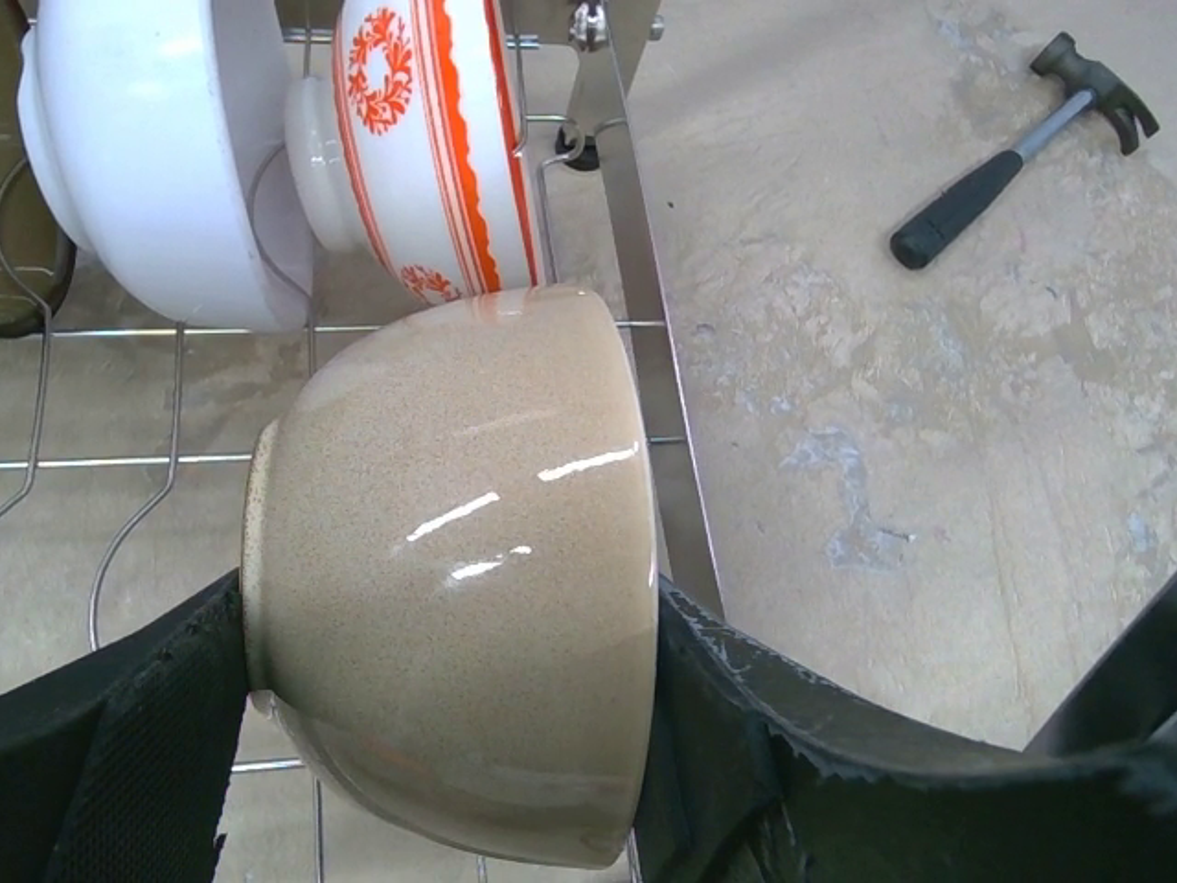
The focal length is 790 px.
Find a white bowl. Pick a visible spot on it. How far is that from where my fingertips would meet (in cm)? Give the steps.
Where the fingertips would meet: at (448, 583), depth ~ 14.8 cm
White bowl: at (155, 87), depth ~ 16.1 cm
Forward = object depth - fingertip depth = 16.1 - 14.8 = 1.3 cm
Right of the fingertips ~ -6.1 cm
Down from the fingertips ~ -9.9 cm
Straight-line distance = sqrt(forward**2 + right**2 + down**2) = sqrt(1.3**2 + (-6.1)**2 + (-9.9)**2) = 11.7 cm
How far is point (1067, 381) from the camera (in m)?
0.320
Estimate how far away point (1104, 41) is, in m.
0.400
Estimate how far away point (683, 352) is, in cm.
30.4
